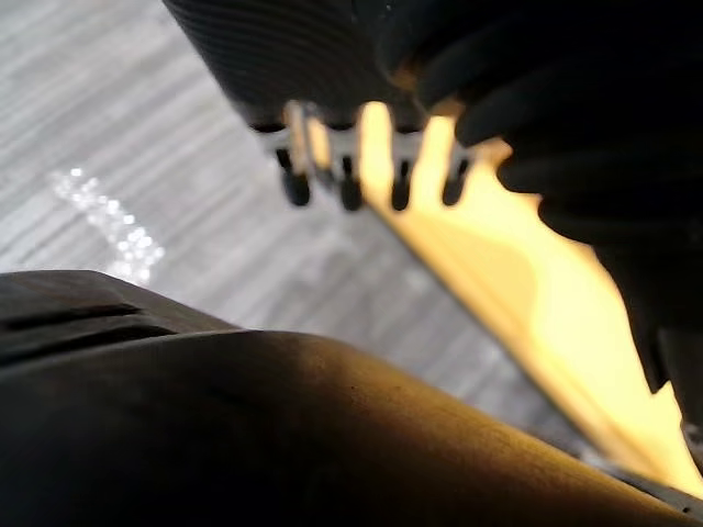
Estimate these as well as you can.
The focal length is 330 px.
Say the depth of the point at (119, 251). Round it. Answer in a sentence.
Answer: The z-distance from the camera to the point at (119, 251) is 57cm.
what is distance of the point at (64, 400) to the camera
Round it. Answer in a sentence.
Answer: The distance between the lens and the point at (64, 400) is 10cm.
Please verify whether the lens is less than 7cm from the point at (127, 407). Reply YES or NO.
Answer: NO
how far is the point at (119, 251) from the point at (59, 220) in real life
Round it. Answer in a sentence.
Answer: The estimated distance from the point at (119, 251) to the point at (59, 220) is 12cm.
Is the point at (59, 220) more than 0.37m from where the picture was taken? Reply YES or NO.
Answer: YES
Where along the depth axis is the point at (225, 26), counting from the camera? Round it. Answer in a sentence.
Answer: The range from the camera to the point at (225, 26) is 8cm.
